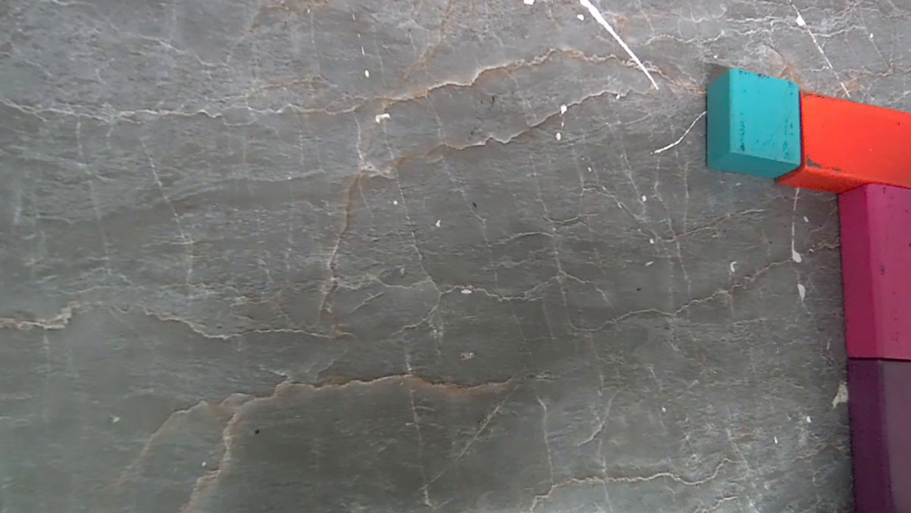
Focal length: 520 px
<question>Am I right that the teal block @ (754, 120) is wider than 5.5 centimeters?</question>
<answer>no</answer>
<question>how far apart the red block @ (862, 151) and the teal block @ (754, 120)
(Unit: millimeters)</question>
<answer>46</answer>
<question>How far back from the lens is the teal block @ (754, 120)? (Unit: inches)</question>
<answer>7.3</answer>
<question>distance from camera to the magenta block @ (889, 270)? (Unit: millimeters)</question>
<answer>189</answer>
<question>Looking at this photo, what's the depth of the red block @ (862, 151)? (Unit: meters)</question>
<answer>0.193</answer>
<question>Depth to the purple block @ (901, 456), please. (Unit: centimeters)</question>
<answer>18.0</answer>
